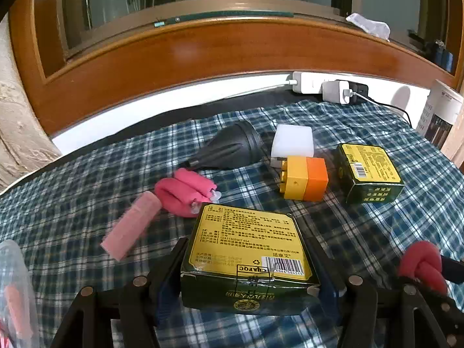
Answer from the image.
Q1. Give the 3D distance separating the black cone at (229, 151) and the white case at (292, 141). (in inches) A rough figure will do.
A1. 3

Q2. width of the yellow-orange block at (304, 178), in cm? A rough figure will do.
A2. 4

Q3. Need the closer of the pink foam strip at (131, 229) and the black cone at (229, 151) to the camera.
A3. pink foam strip

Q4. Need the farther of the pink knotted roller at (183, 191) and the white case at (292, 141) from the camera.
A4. white case

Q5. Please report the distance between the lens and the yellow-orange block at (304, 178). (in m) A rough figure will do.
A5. 0.18

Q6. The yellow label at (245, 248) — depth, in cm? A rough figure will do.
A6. 10

